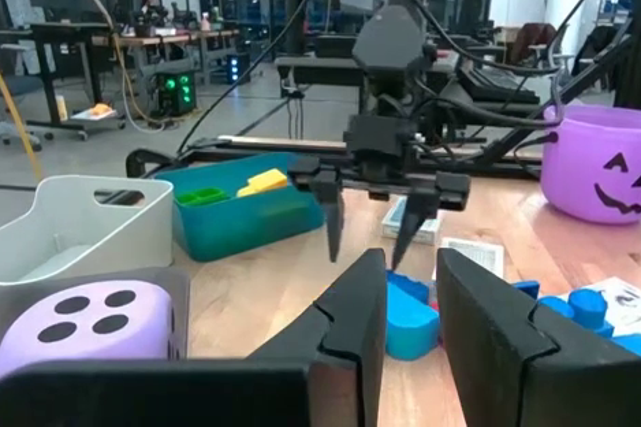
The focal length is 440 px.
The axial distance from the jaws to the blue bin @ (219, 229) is 31 cm.
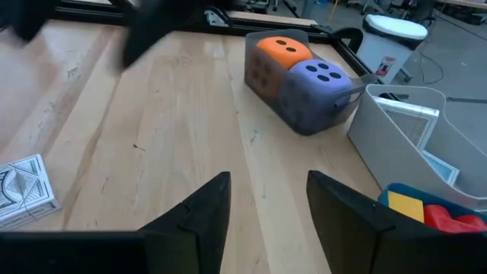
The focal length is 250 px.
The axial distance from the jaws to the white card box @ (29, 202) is 9 cm.
